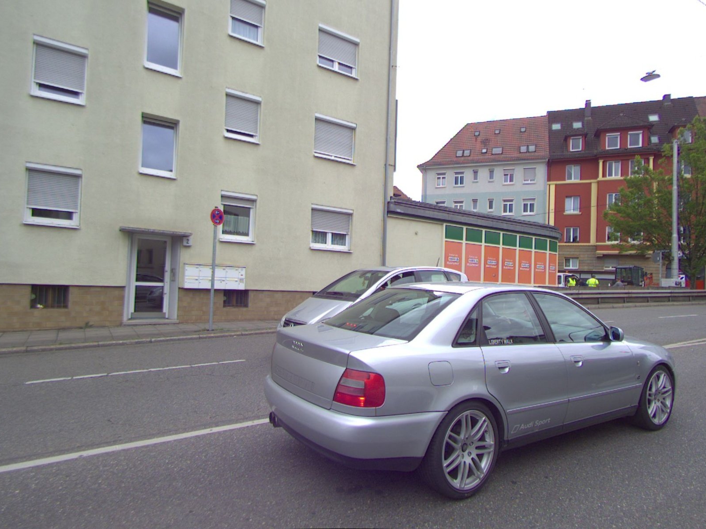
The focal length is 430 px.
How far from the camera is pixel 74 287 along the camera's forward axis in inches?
414

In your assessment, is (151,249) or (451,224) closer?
(151,249)

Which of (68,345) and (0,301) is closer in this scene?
(68,345)

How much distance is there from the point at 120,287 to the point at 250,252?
358 cm

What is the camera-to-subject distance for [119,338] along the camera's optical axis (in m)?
9.06

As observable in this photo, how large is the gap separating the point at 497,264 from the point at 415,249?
15.7 feet

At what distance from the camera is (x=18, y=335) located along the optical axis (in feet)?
29.7

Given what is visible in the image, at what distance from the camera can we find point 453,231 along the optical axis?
17.8 m

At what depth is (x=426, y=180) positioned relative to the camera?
176 feet

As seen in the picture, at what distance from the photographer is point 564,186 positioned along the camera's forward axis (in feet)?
158

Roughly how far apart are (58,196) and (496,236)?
16.0 m

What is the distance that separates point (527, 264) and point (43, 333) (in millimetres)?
18637

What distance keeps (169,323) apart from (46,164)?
4.59 meters

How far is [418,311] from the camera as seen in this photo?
9.73ft

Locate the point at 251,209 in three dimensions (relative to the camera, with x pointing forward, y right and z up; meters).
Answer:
(13.11, -3.06, 1.61)

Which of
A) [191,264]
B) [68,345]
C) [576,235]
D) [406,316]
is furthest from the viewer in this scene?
[576,235]

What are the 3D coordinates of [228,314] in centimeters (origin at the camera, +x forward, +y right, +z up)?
(1258, -362, -141)

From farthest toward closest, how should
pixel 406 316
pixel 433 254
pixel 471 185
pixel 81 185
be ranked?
pixel 471 185
pixel 433 254
pixel 81 185
pixel 406 316

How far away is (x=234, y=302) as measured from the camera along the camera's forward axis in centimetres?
1292

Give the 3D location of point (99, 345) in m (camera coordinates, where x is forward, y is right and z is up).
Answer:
(8.59, -5.07, -1.56)

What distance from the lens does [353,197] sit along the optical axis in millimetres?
15058

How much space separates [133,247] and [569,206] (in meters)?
46.7

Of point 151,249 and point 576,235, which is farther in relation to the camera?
point 576,235
